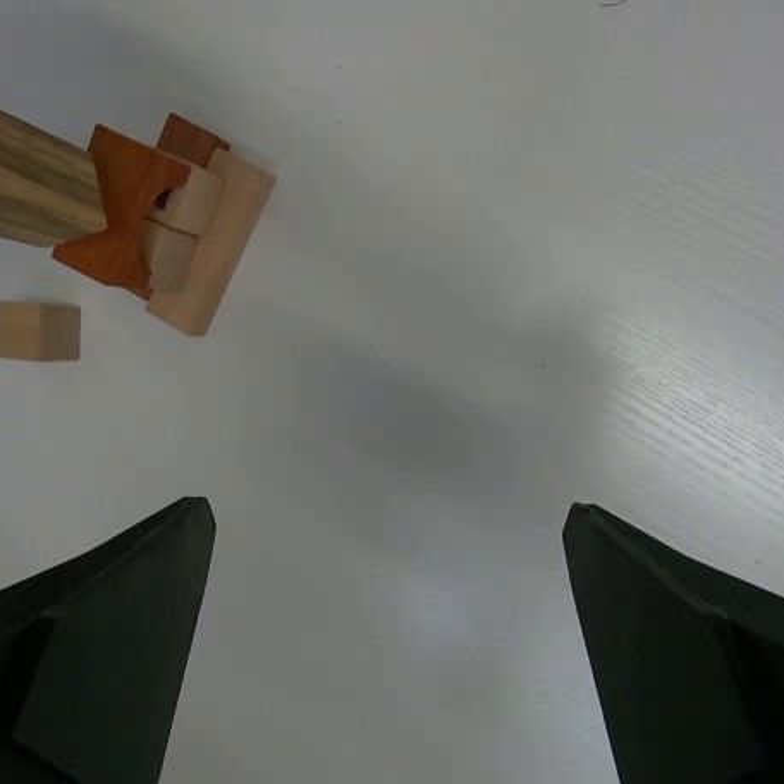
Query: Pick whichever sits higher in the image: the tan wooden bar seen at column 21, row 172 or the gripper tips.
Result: the tan wooden bar seen at column 21, row 172
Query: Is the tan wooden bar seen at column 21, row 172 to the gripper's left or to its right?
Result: left
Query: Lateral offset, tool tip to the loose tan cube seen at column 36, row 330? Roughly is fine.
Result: 18cm left
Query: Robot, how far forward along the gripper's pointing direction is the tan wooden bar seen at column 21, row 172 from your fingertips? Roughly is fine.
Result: about 12cm
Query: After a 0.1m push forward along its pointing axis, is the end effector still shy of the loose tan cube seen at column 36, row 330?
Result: yes
